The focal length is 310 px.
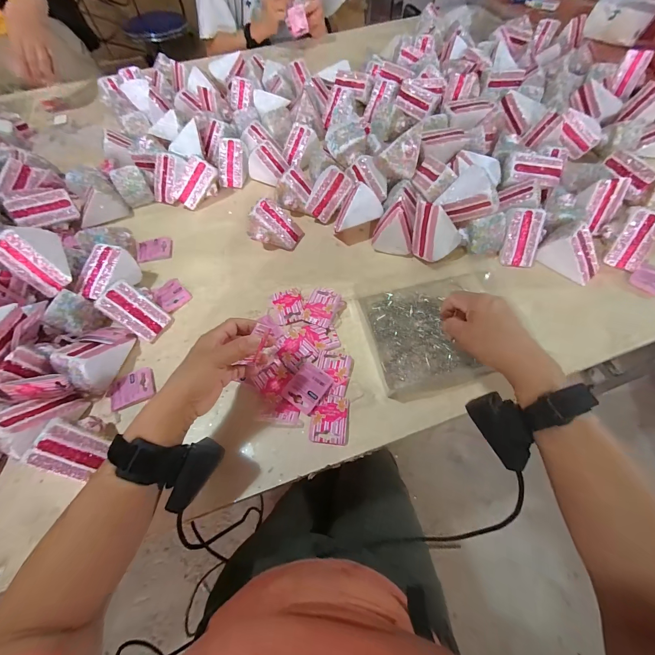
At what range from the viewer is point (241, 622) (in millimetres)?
318

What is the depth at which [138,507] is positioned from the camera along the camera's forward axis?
0.285 m

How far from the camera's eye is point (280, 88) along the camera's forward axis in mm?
721

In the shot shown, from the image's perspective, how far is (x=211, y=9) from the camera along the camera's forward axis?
3.000 ft

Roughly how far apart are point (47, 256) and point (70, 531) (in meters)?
0.335

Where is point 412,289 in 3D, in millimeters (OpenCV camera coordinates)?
(134, -61, 489)

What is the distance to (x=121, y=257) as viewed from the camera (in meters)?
0.450

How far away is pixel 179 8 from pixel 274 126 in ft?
4.916

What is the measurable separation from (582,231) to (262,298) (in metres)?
0.514

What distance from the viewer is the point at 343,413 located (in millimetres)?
395

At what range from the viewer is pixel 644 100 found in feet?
2.037

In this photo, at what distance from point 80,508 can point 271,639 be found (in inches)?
8.58

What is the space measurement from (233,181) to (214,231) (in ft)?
0.408

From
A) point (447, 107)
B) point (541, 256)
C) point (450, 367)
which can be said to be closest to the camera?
point (450, 367)

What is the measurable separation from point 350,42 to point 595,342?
106.5 centimetres

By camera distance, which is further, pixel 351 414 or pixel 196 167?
pixel 196 167

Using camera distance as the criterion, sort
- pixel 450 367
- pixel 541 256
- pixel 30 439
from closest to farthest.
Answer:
pixel 30 439, pixel 450 367, pixel 541 256

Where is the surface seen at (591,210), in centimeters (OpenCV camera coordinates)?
(43.6, -19.4, 51.2)

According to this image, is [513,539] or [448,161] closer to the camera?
[448,161]

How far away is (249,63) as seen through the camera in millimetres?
757

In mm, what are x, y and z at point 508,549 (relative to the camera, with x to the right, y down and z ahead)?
(463, 568, 792)

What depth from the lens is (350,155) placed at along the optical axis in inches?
22.51

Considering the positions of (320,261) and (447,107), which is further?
(447,107)
